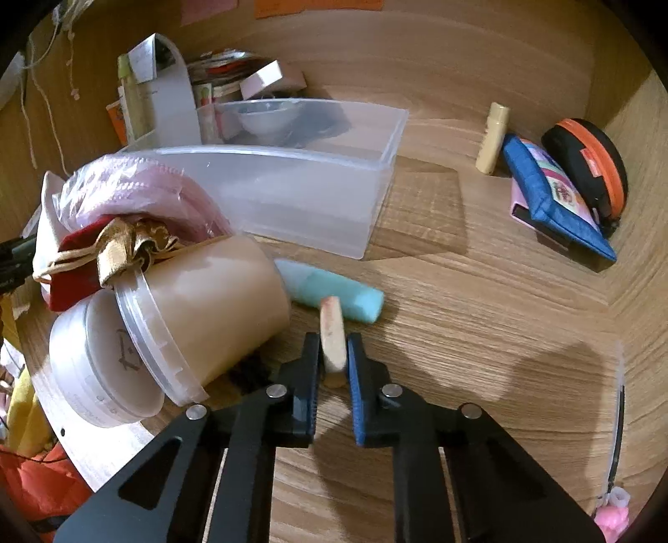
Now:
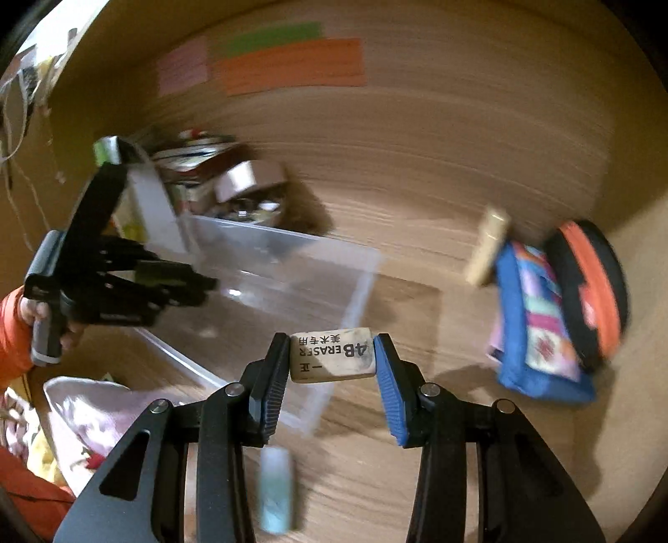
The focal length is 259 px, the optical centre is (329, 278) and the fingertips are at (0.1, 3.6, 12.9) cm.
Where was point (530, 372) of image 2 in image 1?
[557, 205]
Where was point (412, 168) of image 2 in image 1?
[424, 74]
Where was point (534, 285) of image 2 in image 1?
[542, 157]
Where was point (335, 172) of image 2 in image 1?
[354, 78]
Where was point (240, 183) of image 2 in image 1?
[266, 80]
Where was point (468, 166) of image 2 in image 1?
[472, 74]
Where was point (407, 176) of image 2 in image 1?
[420, 80]
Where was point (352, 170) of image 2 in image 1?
[371, 76]
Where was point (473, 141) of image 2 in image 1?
[476, 55]
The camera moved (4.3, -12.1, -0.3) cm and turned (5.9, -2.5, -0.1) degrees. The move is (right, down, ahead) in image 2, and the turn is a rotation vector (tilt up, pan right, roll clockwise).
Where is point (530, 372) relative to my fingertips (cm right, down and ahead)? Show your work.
Match in image 1: (557, 205)
Lens distortion: too large to triangulate
Depth by eye ~ 14.9 cm
Right of the camera ~ 15.9 cm
Down from the camera ~ 7.5 cm
Offset = (right, down, depth) - fingertips = (15.9, 7.5, 14.9) - (0.1, 3.6, 12.9) = (15.8, 3.9, 2.0) cm
Would closing now pinch that exact spot? no
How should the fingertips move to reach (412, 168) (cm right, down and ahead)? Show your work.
Match in image 1: (424, 74)
Lens distortion: too large to triangulate
Depth by eye ~ 27.8 cm
Right of the camera ~ 9.8 cm
Down from the camera ~ -13.1 cm
Offset = (right, down, depth) - fingertips = (9.8, -13.1, 27.8) - (0.1, 3.6, 12.9) = (9.7, -16.7, 14.9) cm
Would closing now pinch that exact spot? no
